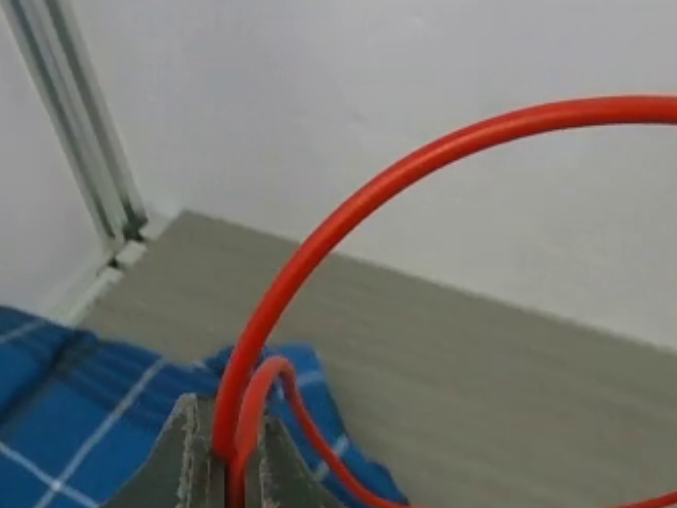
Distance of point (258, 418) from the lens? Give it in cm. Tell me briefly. Looking through the camera, point (258, 418) is about 13.1 centimeters away.
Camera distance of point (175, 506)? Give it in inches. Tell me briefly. Point (175, 506) sits 3.6 inches from the camera.
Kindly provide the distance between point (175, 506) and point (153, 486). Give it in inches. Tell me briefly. Measured point to point, point (175, 506) and point (153, 486) are 0.4 inches apart.
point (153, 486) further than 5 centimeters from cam yes
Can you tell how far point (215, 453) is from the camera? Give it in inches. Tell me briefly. The range from the camera to point (215, 453) is 4.6 inches.
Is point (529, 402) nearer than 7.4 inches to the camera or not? no
